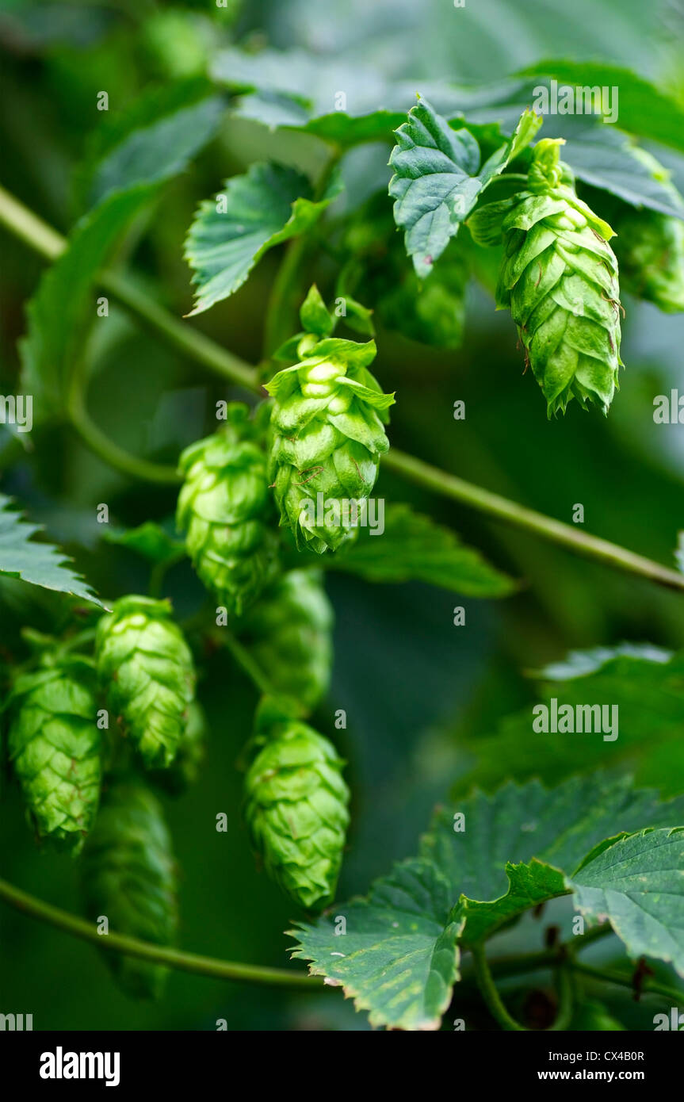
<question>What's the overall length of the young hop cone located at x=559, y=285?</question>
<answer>1.4 inches</answer>
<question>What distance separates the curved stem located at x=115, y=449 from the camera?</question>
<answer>11.8 inches</answer>
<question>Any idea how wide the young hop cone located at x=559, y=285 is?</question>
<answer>0.6 inches</answer>
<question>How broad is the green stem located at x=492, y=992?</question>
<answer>0.1 inches</answer>
